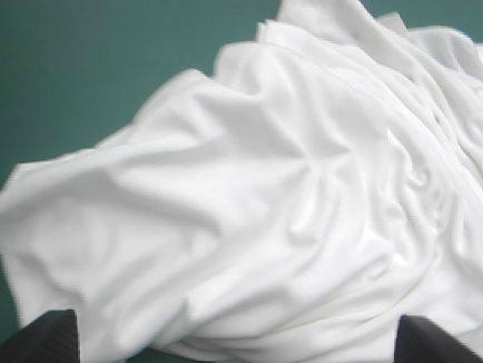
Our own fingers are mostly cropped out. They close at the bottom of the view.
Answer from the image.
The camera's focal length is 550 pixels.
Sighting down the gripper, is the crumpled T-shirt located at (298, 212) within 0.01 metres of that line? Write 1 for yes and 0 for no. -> 0
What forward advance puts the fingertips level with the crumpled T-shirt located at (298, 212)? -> 0.120 metres.
